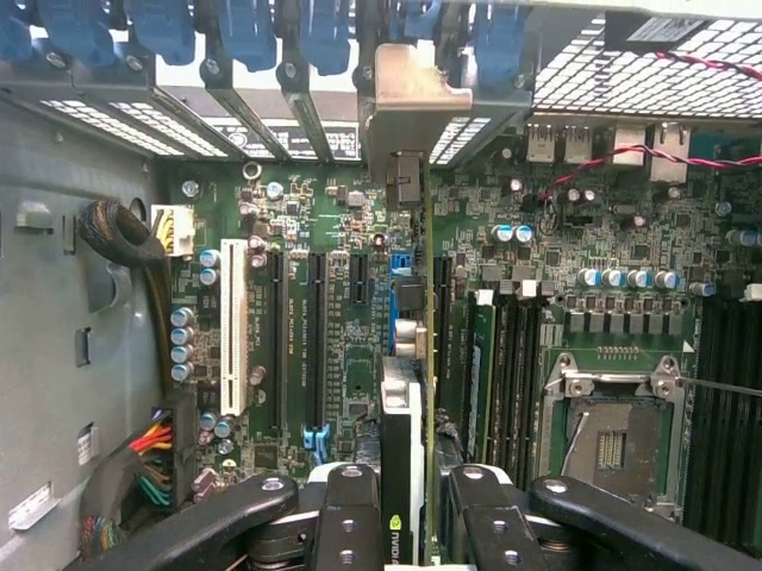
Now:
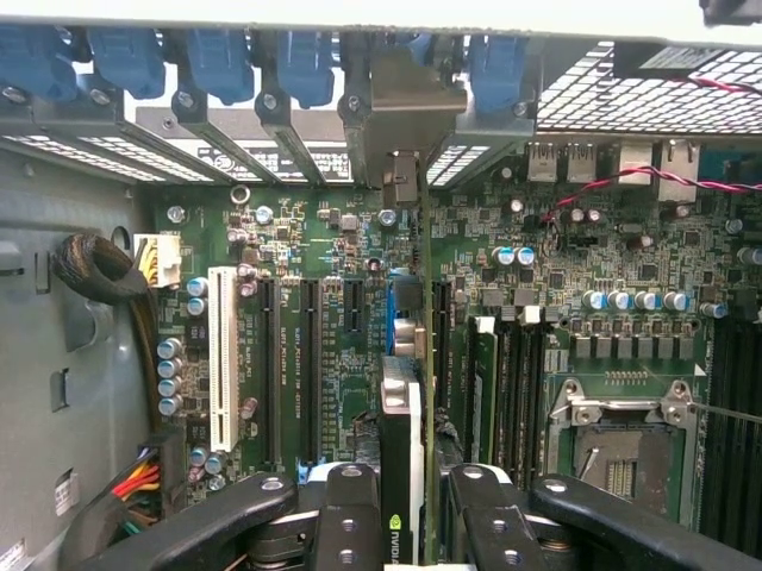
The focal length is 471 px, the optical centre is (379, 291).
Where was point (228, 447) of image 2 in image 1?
[236, 412]
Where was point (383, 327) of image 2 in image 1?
[387, 300]
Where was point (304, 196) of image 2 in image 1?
[313, 173]
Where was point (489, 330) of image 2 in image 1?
[488, 302]
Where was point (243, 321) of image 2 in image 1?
[253, 292]
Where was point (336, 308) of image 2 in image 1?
[342, 281]
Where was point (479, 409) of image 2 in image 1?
[477, 378]
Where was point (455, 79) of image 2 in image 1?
[460, 53]
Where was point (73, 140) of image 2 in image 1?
[105, 106]
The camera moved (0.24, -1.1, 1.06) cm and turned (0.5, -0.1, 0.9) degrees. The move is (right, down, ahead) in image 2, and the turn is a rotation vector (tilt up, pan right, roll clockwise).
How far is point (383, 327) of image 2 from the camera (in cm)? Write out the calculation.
In image 1: (387, 300)
Lens distortion: small
Without the rotation = (387, 300) rotated by (-0.5, 0.1, -0.9) degrees = (388, 304)
Disparity in y = 304 - 327 = -23 px
Pixels from centre = 304 - 291 = 13 px
Depth = (focal length × move down - pixels from centre × move ahead) / disparity = (471 × (-1.1) - 13 × 1.06) / (-23) = (-518.1 - 13.78) / (-23) = -531.88 / (-23) = 23.1 cm
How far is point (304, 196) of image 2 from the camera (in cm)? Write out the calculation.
In image 1: (313, 173)
Lens distortion: small
Without the rotation = (313, 173) rotated by (-0.5, 0.1, -0.9) degrees = (312, 178)
Disparity in y = 178 - 196 = -18 px
Pixels from centre = 178 - 291 = -113 px
Depth = (focal length × move down - pixels from centre × move ahead) / disparity = (471 × (-1.1) - (-113) × 1.06) / (-18) = (-518.1 - (-119.78)) / (-18) = -398.32 / (-18) = 22.1 cm
